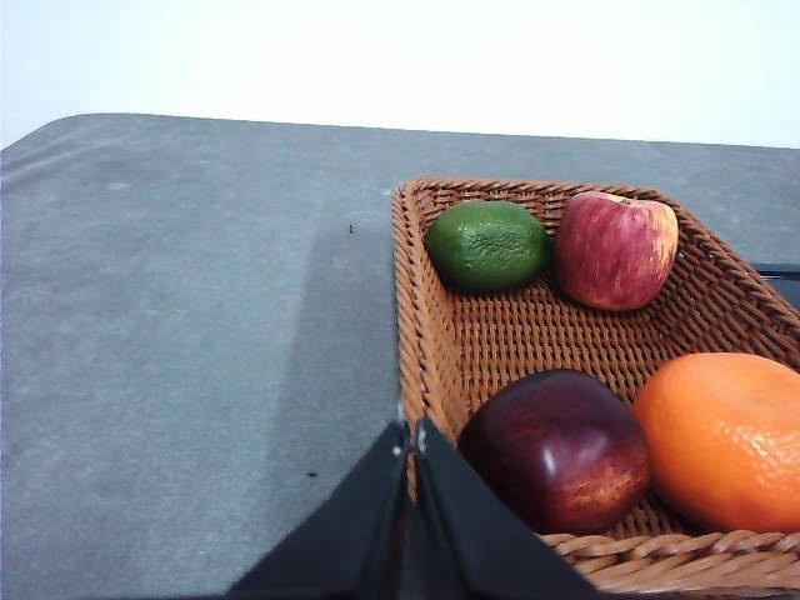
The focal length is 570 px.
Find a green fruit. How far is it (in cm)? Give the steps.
Location: (484, 244)
Endpoints: (488, 201), (488, 289)
Size in the image = 289 - 201 = 88 px
Real size ≈ 5.5 cm
Distance from the camera = focal length × real size / size in the image = 570 × 5.5 / 88 = 35.6 cm
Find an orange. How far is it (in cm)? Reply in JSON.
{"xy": [718, 415], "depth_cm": 20.8}
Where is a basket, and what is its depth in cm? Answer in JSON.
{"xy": [468, 344], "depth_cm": 32.6}
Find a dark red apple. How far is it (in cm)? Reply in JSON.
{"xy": [554, 443], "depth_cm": 19.2}
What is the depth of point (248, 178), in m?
0.543
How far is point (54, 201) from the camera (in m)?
0.471
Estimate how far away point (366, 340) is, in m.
0.340
